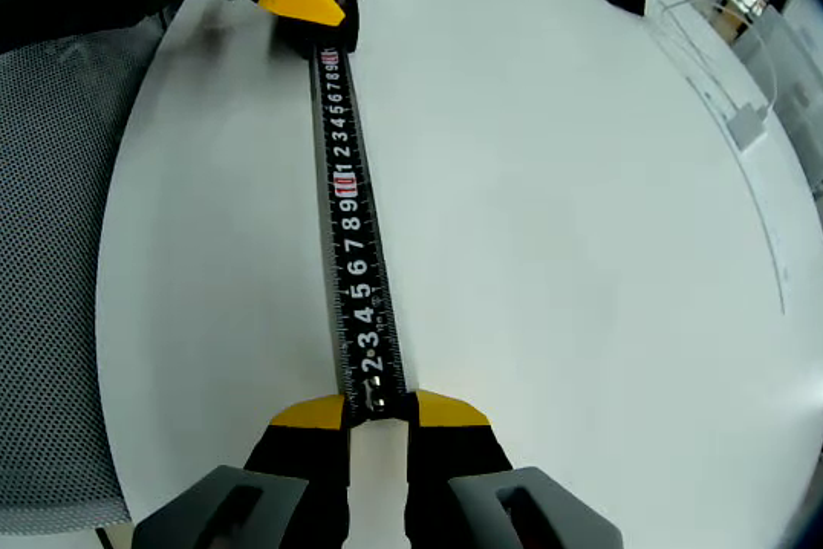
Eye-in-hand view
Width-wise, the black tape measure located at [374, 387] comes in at 2.4 cm.
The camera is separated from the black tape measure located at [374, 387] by 10.7 cm.
